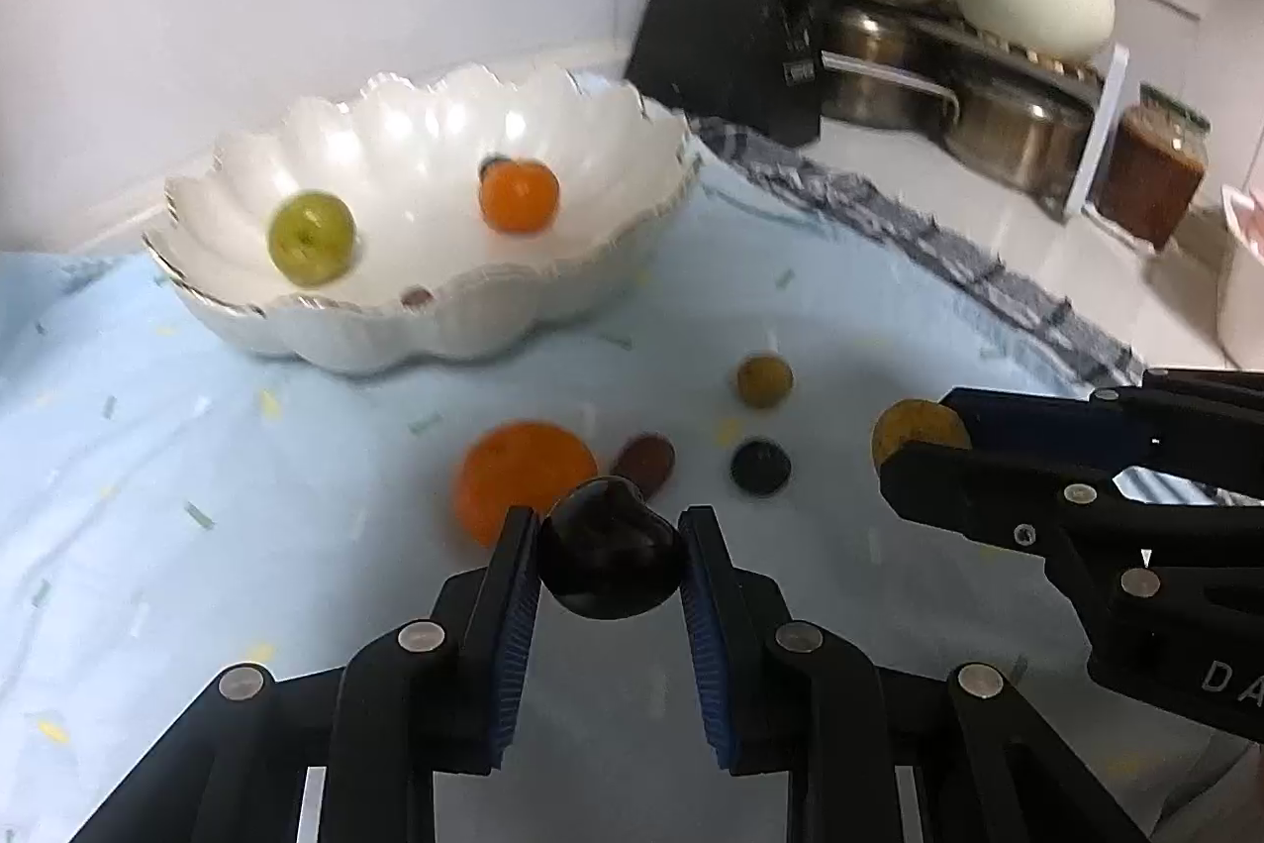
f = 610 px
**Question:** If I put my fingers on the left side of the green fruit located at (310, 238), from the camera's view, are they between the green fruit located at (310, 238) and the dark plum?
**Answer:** no

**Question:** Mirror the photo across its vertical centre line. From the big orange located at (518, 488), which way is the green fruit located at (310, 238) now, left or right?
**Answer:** right

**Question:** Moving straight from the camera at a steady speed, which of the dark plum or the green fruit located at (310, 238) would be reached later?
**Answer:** the green fruit

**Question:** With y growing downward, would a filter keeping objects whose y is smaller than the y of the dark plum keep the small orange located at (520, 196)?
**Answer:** yes

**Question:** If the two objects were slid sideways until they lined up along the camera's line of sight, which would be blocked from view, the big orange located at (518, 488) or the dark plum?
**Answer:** the big orange

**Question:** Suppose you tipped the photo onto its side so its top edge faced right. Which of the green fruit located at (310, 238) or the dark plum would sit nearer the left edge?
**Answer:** the dark plum

